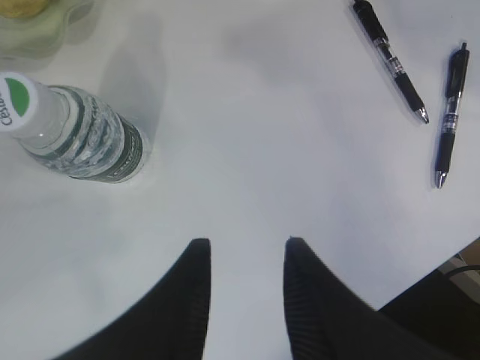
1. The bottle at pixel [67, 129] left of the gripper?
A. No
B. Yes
B
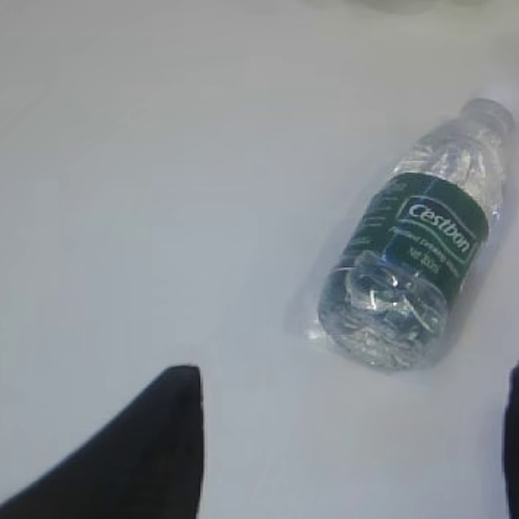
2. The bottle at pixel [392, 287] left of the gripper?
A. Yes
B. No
B
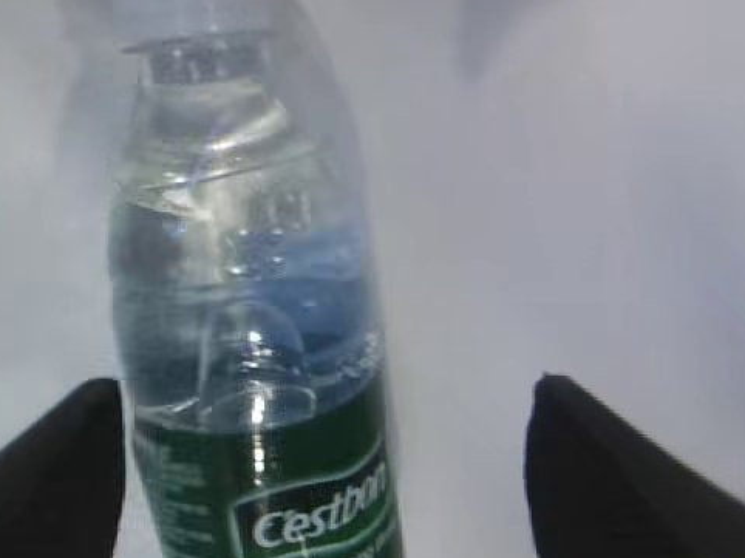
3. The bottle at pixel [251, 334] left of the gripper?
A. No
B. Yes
B
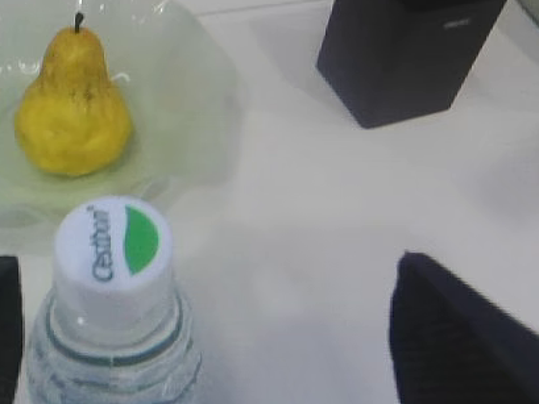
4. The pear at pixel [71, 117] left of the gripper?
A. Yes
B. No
A
